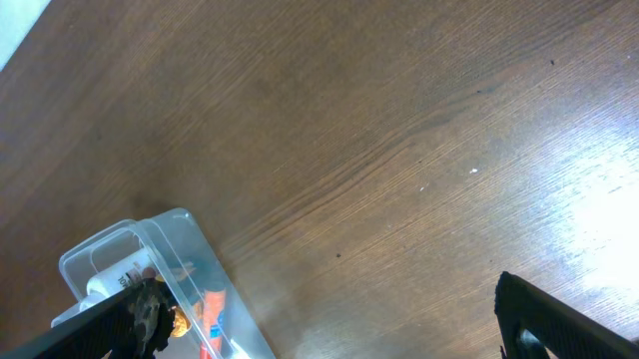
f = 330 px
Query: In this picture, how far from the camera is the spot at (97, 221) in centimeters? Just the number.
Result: 47.2
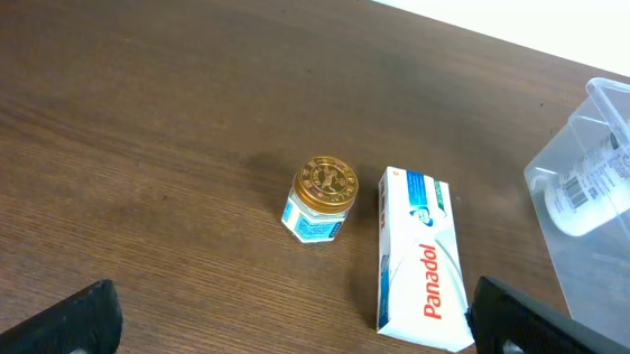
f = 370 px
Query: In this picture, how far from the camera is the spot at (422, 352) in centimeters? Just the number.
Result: 22.5
